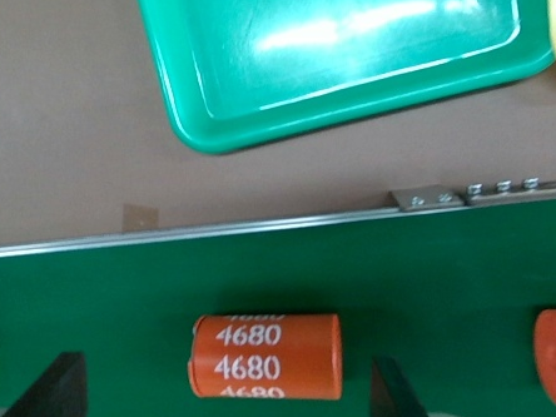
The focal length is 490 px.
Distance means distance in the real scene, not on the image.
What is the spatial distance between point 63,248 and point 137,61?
143mm

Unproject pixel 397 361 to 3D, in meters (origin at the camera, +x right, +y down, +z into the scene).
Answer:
(0.069, 0.088, 0.284)

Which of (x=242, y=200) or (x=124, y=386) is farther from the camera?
(x=242, y=200)

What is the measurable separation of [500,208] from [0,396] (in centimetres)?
34.9

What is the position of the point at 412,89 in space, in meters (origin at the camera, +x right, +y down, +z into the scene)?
(0.083, -0.074, 0.301)

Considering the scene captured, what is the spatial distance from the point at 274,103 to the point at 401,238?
0.131m

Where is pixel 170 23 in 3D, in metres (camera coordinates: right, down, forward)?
(-0.074, -0.128, 0.326)

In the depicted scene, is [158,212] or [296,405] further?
[158,212]

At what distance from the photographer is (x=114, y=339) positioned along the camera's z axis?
31.4cm

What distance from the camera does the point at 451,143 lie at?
32.3 centimetres

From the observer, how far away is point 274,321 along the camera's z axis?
10.51 inches

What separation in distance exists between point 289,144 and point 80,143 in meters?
0.163

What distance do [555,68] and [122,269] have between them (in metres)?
0.300

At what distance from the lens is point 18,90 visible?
0.370m

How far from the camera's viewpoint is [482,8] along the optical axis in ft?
0.991

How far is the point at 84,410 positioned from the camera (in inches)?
5.97

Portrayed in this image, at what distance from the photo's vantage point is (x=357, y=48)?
1.050ft

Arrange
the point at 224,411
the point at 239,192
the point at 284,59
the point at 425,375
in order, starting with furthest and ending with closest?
1. the point at 239,192
2. the point at 284,59
3. the point at 224,411
4. the point at 425,375

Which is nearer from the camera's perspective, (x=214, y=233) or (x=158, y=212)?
(x=214, y=233)

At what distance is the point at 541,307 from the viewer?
266 millimetres

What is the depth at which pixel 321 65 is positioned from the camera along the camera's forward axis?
0.326m

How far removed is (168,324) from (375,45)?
0.737 feet

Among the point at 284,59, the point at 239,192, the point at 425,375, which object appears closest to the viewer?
the point at 425,375
